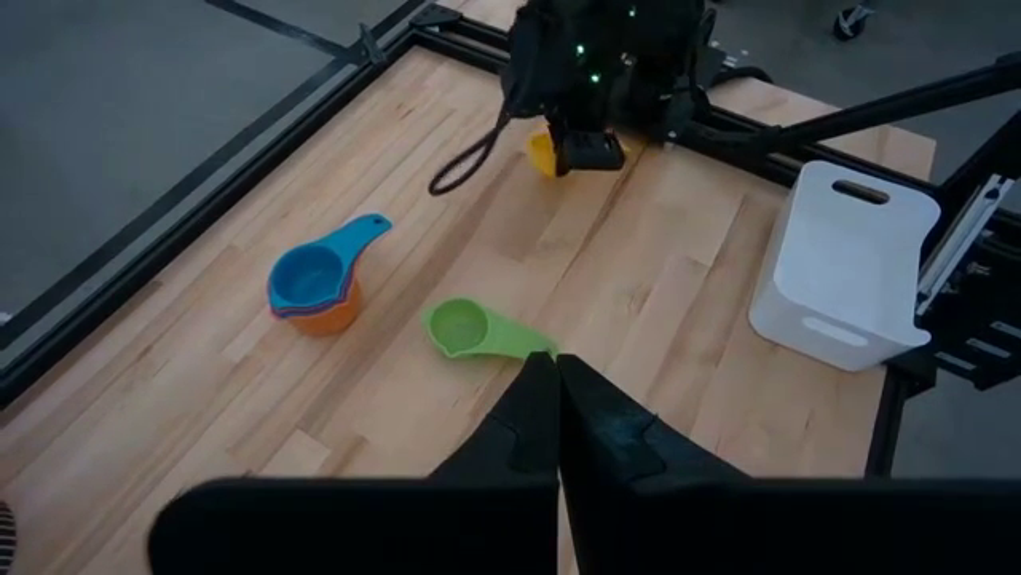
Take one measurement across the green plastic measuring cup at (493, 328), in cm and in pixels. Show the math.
Actual span ≈ 10.5 cm
Edge pixels: (426, 327), (533, 329)
Span in pixels = sqrt((533 - 426)^2 + (329 - 327)^2) = 107 px
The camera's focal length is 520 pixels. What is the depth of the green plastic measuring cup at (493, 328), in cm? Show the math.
Distance from the camera = focal length * actual span / span in pixels = 520 * 10.5 / 107 = 51.0 cm
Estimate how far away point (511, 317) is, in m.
0.545
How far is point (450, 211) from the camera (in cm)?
61.5
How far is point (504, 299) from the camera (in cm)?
55.5
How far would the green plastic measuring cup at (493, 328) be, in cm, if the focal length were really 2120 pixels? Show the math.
Distance from the camera = focal length * actual span / span in pixels = 2120 * 10.5 / 107 = 208.0 cm
